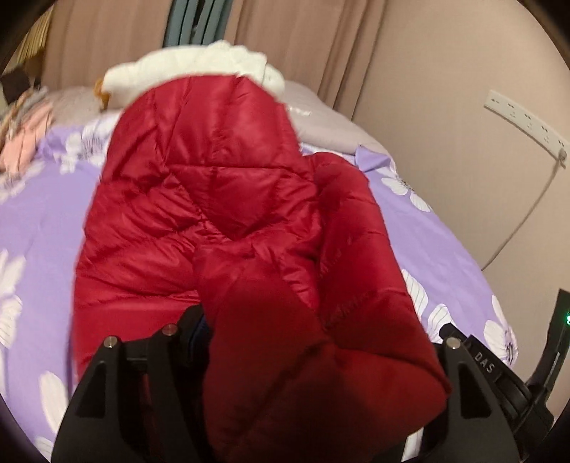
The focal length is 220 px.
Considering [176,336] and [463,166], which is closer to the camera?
[176,336]

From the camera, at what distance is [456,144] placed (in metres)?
0.647

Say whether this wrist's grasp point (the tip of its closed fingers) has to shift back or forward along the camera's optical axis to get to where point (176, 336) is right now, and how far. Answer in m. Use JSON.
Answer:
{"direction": "back", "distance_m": 0.061}

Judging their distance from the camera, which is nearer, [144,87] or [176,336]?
[176,336]

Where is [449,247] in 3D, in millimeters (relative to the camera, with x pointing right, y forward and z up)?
(322, 340, -27)

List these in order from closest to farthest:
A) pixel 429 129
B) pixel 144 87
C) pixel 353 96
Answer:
pixel 144 87, pixel 429 129, pixel 353 96

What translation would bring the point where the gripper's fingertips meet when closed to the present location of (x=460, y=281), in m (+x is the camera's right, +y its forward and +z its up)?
(0.296, 0.145, -0.046)

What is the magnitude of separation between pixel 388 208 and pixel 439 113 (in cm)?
77.0

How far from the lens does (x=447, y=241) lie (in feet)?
1.159

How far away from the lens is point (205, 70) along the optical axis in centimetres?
41.0

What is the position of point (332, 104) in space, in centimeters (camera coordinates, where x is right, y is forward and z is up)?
(30.8, 124.1, 84.8)

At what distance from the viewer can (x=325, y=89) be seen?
1173 millimetres

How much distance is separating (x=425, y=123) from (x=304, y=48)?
803 mm

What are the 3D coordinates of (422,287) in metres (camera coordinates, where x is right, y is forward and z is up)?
(0.188, 0.251, -0.074)

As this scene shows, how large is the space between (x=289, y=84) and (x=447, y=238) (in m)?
1.085

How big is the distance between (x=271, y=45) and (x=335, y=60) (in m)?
0.414

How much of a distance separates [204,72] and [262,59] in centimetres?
17.7

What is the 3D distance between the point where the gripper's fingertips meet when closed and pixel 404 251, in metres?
0.250

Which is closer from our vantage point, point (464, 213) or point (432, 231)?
point (432, 231)

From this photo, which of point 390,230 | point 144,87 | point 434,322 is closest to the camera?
point 434,322

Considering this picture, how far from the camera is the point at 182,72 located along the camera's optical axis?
1.302ft

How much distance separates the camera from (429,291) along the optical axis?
24.8 cm

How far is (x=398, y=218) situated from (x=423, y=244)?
0.070 metres

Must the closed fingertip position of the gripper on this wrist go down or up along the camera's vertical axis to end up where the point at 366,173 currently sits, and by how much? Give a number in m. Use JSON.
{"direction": "up", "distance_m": 0.182}

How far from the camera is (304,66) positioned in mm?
1025

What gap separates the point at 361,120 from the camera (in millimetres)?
1267

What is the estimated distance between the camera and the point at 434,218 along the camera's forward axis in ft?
1.329
